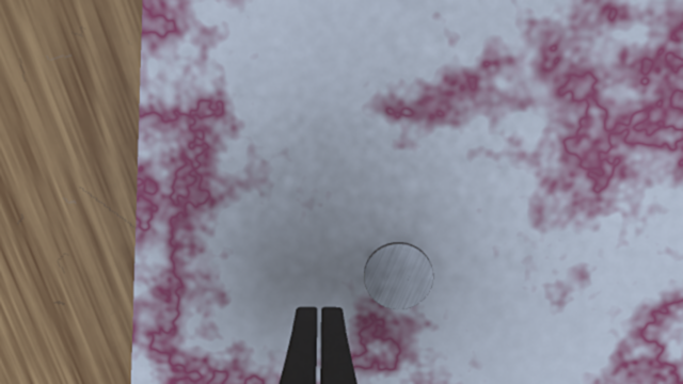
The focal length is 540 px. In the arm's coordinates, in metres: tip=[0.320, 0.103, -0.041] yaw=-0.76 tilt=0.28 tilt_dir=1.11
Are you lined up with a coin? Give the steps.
Coin: at (398, 275)
Spot straight below the gripper: (333, 250)
Error right in the picture: about 0.020 m
Error up in the picture: about -0.007 m
Picture right, in the arm's axes = (cos(yaw), sin(yaw)) = (cos(-0.76), sin(-0.76)) = (0.725, -0.689)
Picture up, in the arm's axes = (-sin(yaw), cos(yaw)) = (0.689, 0.725)
Move = error right * picture right + error up * picture up = 0.020 * (0.725, -0.689) + (-0.007) * (0.689, 0.725) = (0.010, -0.019) m
Target = tip + move = (0.320, 0.103) + (0.010, -0.019) = (0.330, 0.084) m
Distance to move = sqrt(0.010^2 + (-0.019)^2) = 0.021 m
Lined up (within 0.02 m)? 0.021 >= 0.02, so no
